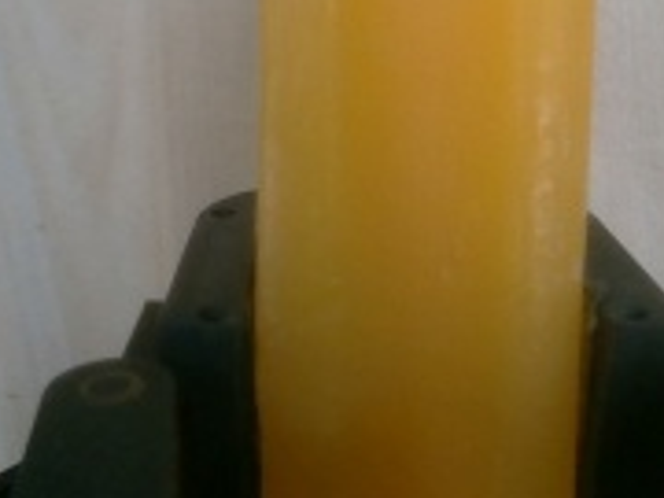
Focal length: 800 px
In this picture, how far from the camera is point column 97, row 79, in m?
roughly 0.155 metres
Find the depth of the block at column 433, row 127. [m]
roughly 0.064 metres
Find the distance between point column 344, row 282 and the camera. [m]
roughly 0.068 metres
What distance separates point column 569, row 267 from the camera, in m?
roughly 0.071 metres
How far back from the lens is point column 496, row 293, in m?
roughly 0.068 metres
